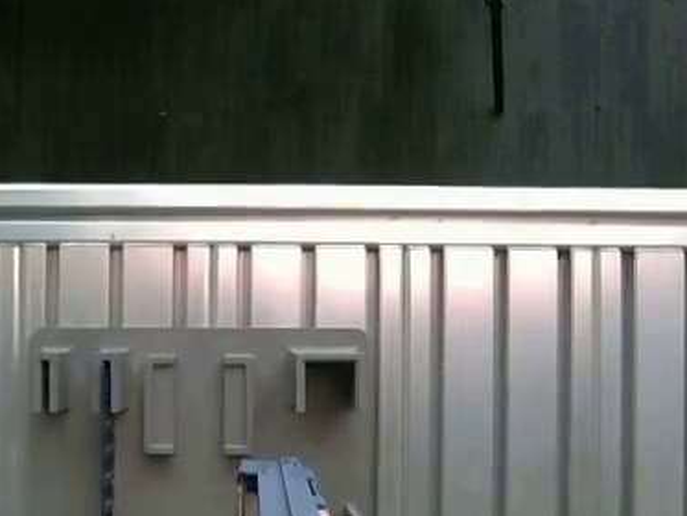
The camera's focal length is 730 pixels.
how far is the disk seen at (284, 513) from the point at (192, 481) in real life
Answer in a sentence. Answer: The distance is about 24.5 centimetres.
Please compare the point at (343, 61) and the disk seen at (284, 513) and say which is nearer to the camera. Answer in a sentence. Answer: The disk seen at (284, 513) is nearer the lens.
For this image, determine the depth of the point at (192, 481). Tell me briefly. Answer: Roughly 42.0 centimetres from the viewpoint.
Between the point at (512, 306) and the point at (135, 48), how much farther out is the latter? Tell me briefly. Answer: Roughly 79.2 centimetres.
